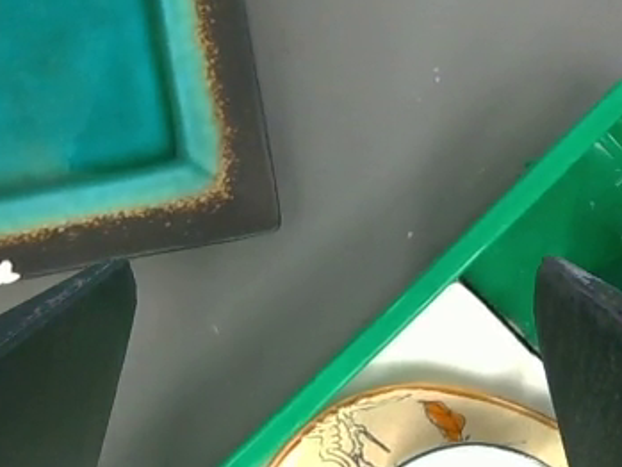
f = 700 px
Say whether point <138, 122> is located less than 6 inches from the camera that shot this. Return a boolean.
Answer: false
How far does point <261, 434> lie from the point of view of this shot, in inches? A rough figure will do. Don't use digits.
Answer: twelve inches
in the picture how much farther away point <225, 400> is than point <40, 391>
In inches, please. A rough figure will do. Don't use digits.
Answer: ten inches
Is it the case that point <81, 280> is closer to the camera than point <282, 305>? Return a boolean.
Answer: true
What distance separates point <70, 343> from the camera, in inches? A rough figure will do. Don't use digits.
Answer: five inches
